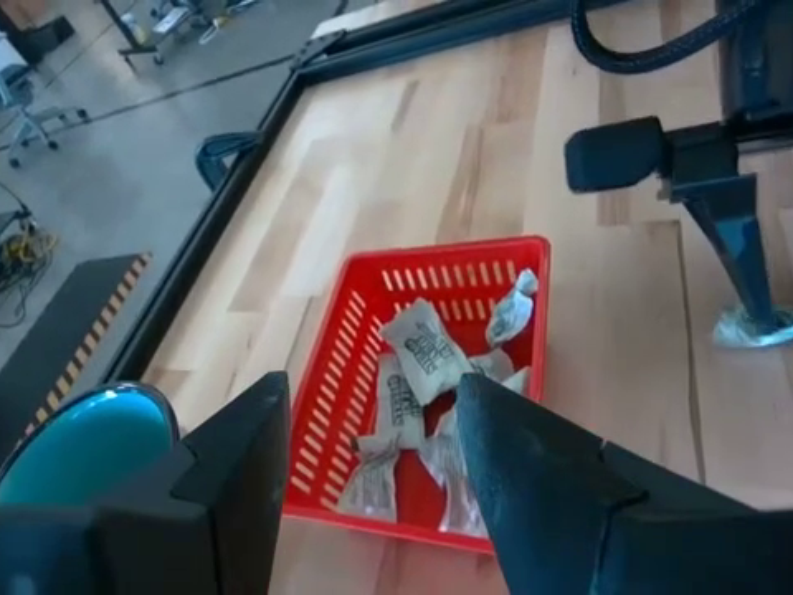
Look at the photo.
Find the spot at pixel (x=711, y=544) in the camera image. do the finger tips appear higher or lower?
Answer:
higher
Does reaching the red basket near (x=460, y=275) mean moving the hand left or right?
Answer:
right
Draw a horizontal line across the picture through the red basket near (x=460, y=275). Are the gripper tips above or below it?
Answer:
below
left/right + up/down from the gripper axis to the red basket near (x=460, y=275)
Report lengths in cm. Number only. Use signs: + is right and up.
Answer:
[6.2, -3.0]
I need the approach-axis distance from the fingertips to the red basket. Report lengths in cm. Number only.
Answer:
18.4
